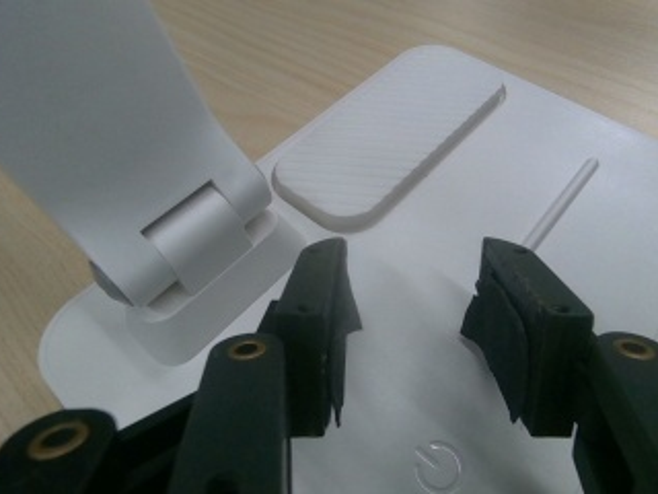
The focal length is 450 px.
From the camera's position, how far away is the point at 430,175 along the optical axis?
0.442ft

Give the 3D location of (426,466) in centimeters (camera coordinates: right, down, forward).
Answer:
(2.0, 4.5, 9.1)

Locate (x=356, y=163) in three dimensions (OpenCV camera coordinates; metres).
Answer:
(0.009, -0.025, 0.136)

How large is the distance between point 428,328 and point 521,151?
0.224 ft

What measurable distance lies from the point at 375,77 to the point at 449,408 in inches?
4.61

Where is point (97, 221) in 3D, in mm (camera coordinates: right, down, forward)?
(-44, -5, 90)

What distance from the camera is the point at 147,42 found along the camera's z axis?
0.09 m

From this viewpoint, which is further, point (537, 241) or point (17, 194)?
point (17, 194)

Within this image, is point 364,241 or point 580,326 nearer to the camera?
point 580,326

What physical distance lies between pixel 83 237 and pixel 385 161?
0.08 meters

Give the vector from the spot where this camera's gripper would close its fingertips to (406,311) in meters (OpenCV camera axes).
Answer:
(0.000, 0.010, 0.000)

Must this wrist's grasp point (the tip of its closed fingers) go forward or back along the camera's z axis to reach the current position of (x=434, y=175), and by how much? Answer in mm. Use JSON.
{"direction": "forward", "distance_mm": 24}

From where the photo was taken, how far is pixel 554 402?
6.8cm

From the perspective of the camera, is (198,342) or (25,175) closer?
(25,175)

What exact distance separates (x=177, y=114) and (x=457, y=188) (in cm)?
7.9

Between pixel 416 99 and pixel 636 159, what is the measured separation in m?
0.07

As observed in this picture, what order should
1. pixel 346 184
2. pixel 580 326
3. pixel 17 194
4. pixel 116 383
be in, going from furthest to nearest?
1. pixel 17 194
2. pixel 346 184
3. pixel 116 383
4. pixel 580 326

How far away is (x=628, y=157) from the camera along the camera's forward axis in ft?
0.43

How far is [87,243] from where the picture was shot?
3.55 inches

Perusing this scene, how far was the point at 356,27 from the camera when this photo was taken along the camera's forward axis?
22.3cm

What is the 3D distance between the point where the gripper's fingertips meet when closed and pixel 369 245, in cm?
1.6

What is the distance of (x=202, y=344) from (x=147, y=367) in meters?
0.01

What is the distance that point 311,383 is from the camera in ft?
0.23

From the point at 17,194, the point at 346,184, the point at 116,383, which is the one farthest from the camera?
the point at 17,194

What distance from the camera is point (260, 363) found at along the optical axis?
6.4 centimetres

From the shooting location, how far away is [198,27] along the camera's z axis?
0.783 ft

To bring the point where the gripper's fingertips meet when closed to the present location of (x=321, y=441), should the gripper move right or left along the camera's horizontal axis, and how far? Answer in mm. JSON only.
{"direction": "left", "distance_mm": 21}
